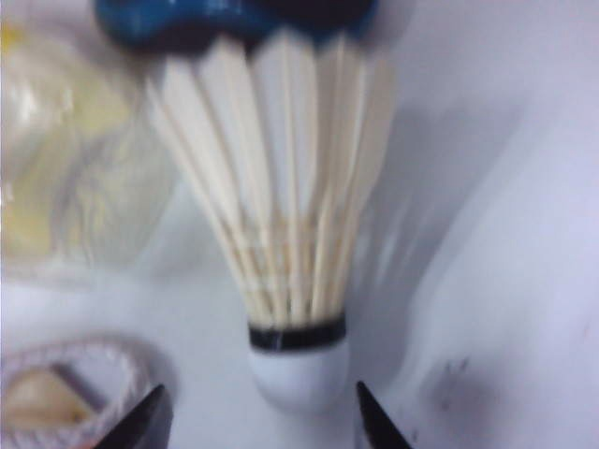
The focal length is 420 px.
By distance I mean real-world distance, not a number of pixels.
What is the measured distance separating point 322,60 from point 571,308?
0.100 meters

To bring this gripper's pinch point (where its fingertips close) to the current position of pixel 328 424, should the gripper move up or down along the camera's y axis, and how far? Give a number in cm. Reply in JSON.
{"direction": "down", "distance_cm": 2.1}

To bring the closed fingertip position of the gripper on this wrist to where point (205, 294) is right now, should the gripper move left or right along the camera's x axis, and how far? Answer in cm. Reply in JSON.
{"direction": "left", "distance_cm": 2.3}

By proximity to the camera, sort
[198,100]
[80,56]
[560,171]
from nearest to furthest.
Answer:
1. [198,100]
2. [80,56]
3. [560,171]

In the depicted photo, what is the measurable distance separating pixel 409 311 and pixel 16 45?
0.122 m

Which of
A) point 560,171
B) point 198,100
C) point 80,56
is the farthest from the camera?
point 560,171

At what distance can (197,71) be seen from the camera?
0.289 feet

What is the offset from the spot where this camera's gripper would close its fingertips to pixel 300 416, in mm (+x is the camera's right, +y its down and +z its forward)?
(8, 19, 29)

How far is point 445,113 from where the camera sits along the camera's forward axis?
0.140m

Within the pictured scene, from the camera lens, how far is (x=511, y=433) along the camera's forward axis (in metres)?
0.118

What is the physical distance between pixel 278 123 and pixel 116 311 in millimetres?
88

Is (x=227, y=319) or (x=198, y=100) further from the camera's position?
(x=227, y=319)

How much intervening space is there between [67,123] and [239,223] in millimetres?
48

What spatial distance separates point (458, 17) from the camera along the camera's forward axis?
0.483 ft

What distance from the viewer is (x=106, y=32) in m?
0.143

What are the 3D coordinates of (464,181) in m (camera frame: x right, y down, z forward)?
(0.050, -0.013, 0.135)

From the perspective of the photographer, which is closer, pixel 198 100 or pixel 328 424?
pixel 198 100

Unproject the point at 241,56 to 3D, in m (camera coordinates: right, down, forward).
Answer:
(-0.013, -0.033, 0.085)

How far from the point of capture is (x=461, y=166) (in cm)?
13.6

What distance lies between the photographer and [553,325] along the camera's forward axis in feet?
0.403

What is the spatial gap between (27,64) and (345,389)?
0.382 feet

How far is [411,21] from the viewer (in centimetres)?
14.9

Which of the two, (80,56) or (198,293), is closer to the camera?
(80,56)

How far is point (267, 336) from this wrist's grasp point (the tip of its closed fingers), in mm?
13

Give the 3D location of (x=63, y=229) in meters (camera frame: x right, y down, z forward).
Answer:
(-0.061, 0.002, 0.108)

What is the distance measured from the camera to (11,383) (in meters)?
0.128
